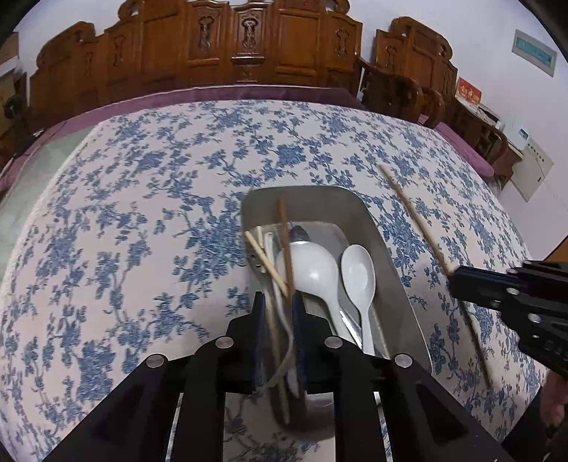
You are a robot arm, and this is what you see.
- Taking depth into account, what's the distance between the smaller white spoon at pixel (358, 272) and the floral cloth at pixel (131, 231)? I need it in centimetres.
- 26 centimeters.
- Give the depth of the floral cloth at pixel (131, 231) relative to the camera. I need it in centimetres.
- 23 centimeters.
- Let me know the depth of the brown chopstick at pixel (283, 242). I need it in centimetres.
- 21 centimeters.
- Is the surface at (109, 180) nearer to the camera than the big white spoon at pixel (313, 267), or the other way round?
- The big white spoon at pixel (313, 267).
